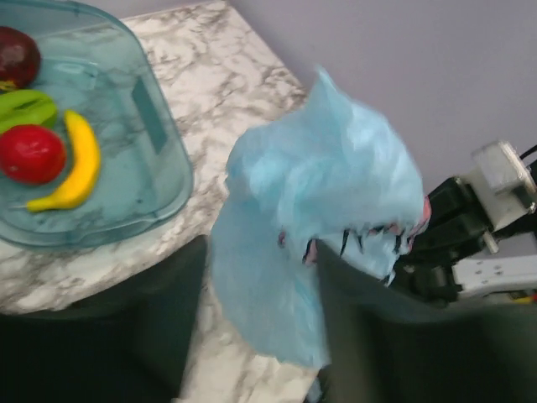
1. If the robot picked up the plastic bag near (327, 172), would it need to carry it left or right to reach the banana near (75, 189)? Answer in JSON.
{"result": "left"}
2. which direction in depth does the plastic bag near (327, 172) travel to get to the banana near (75, 189): farther from the camera or closer to it? Answer in JSON.
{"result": "farther"}
